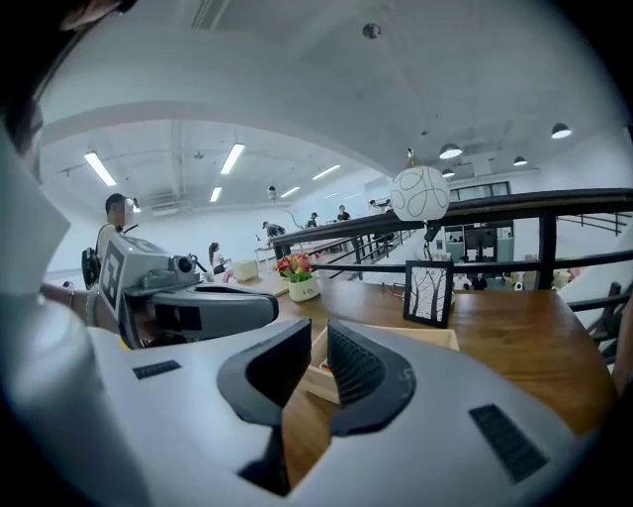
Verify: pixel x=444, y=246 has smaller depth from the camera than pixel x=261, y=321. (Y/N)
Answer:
N
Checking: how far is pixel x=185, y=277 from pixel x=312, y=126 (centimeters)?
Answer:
approx 217cm
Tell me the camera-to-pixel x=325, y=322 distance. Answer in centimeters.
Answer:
I'd estimate 41cm.
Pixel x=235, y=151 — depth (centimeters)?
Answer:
Roughly 231cm from the viewpoint.
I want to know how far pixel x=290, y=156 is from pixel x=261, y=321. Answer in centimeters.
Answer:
~486cm
